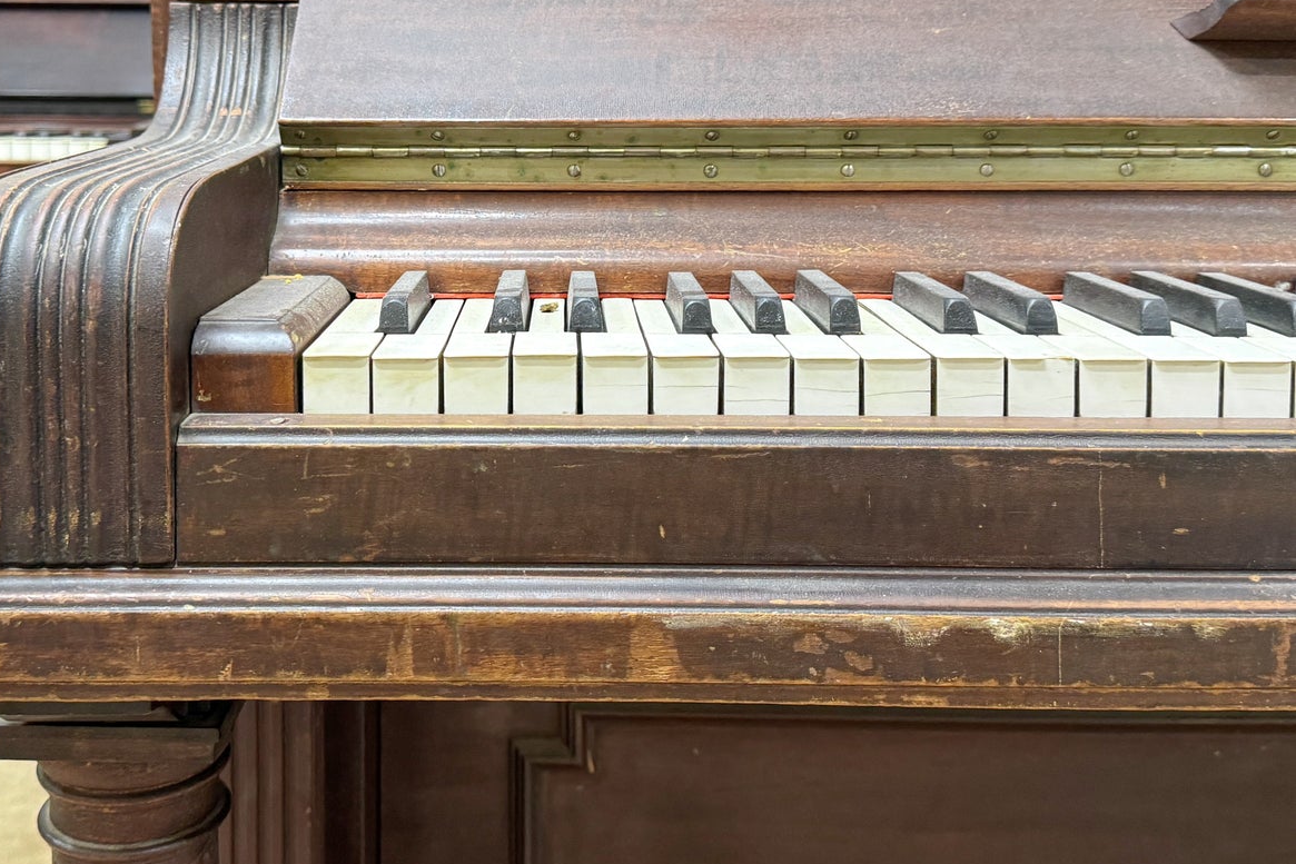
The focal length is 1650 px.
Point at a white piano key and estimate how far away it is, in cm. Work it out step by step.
Position in the image: (1166, 366)
Edges: (1058, 305), (1220, 400)
Size in pixels = √((1220 − 1058)² + (400 − 305)²) = 188 px
Real size ≈ 6.3 cm
Distance from the camera = focal length × real size ÷ size in pixels = 1650 × 6.3 ÷ 188 = 55.3 cm
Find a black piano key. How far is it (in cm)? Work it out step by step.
Position in the image: (1116, 304)
Edges: (1061, 282), (1171, 325)
Size in pixels = √((1171 − 1061)² + (325 − 282)²) = 118 px
Real size ≈ 4.4 cm
Distance from the camera = focal length × real size ÷ size in pixels = 1650 × 4.4 ÷ 118 = 61.5 cm
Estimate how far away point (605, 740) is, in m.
0.855
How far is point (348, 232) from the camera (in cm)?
72.2
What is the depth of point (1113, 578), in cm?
54.7
